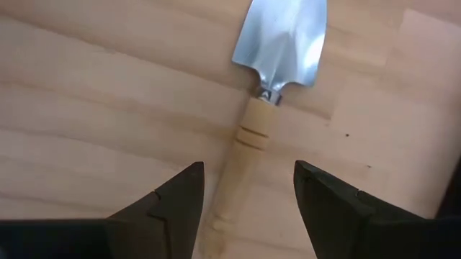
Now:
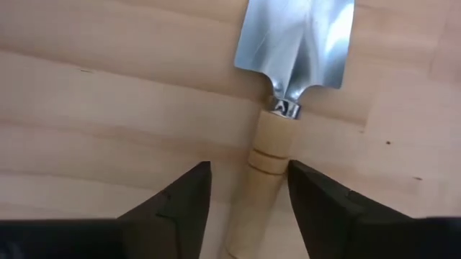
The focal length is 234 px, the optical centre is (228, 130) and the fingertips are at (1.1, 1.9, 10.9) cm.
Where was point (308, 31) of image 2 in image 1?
[291, 41]
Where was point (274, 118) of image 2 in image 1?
[261, 103]
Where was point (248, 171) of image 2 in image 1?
[236, 145]
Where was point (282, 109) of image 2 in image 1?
[266, 97]
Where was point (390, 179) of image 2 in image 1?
[347, 165]
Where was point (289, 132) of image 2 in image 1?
[272, 115]
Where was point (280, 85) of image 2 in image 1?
[267, 78]
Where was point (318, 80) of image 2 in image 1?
[296, 78]
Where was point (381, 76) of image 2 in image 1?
[344, 82]
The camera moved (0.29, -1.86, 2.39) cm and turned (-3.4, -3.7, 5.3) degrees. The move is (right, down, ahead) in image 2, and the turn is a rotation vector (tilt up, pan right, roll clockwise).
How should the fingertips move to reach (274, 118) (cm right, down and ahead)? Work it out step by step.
In image 1: (261, 103)
Lens distortion: small
With the camera's turn undone = (261, 103) rotated by (3.4, 3.7, -5.3) degrees = (274, 85)
Parallax in y = 85 - 118 = -33 px
Pixels from centre = 85 - 130 = -45 px
Depth = (focal length × move down - pixels from centre × move ahead) / parallax = (234 × (-1.86) - (-45) × 2.39) / (-33) = (-435.24 - (-107.55)) / (-33) = -327.69 / (-33) = 9.9 cm
Right of the camera = (x - centre x) × depth / focal length = (274 - 228) × 9.9 / 234 = 1.9 cm
Down from the camera = (y - centre y) × depth / focal length = (118 - 130) × 9.9 / 234 = -0.5 cm
From the fingertips = (right, down, depth) - fingertips = (1.9, -0.5, 9.9) - (1.1, 1.9, 10.9) = (0.8, -2.4, -1.0) cm
Between the fingers? no
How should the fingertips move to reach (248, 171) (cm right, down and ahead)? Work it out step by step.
In image 1: (236, 145)
Lens distortion: small
With the camera's turn undone = (236, 145) rotated by (3.4, 3.7, -5.3) degrees = (252, 130)
Parallax in y = 130 - 171 = -41 px
Pixels from centre = 130 - 130 = 0 px
Depth = (focal length × move down - pixels from centre × move ahead) / parallax = (234 × (-1.86) - 0 × 2.39) / (-41) = (-435.24 - 0) / (-41) = -435.24 / (-41) = 10.6 cm
Right of the camera = (x - centre x) × depth / focal length = (248 - 228) × 10.6 / 234 = 0.9 cm
Down from the camera = (y - centre y) × depth / focal length = (171 - 130) × 10.6 / 234 = 1.9 cm
From the fingertips = (right, down, depth) - fingertips = (0.9, 1.9, 10.6) - (1.1, 1.9, 10.9) = (-0.2, 0.0, -0.3) cm
Between the fingers? yes
